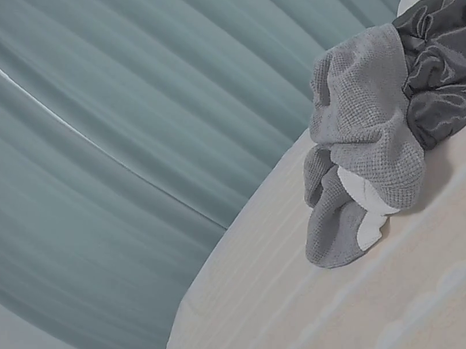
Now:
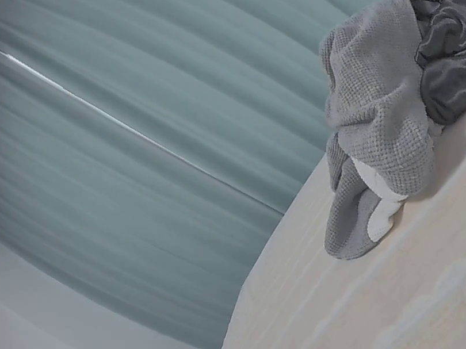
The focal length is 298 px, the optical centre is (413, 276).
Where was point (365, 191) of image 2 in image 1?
[348, 205]
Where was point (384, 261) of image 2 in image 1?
[377, 267]
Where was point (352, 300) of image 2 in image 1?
[344, 304]
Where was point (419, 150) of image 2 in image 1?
[417, 171]
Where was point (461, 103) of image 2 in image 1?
[441, 132]
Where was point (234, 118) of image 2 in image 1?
[181, 125]
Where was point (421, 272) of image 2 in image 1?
[421, 274]
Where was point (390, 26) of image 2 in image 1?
[384, 57]
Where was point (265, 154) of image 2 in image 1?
[209, 166]
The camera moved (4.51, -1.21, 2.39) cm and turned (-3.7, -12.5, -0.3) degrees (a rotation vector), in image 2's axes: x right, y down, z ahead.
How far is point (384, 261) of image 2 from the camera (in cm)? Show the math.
Match in image 1: (377, 267)
Lens distortion: small
Without the rotation = (377, 267) rotated by (3.7, 12.5, 0.3) degrees = (442, 248)
Disparity in x = 442 − 384 = 58 px
Pixels from centre = 442 − 413 = 29 px
Depth = (focal length × move right − pixels from centre × move ahead) ÷ disparity = (298 × 4.51 − 29 × 2.39) ÷ 58 = (1343.98 − 69.31) ÷ 58 = 1274.67 ÷ 58 = 22.0 cm
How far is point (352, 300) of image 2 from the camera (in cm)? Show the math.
Match in image 1: (344, 304)
Lens distortion: small
Without the rotation = (344, 304) rotated by (3.7, 12.5, 0.3) degrees = (410, 284)
Disparity in x = 410 − 352 = 58 px
Pixels from centre = 410 − 413 = -3 px
Depth = (focal length × move right − pixels from centre × move ahead) ÷ disparity = (298 × 4.51 − (-3) × 2.39) ÷ 58 = (1343.98 − (-7.17)) ÷ 58 = 1351.15 ÷ 58 = 23.3 cm
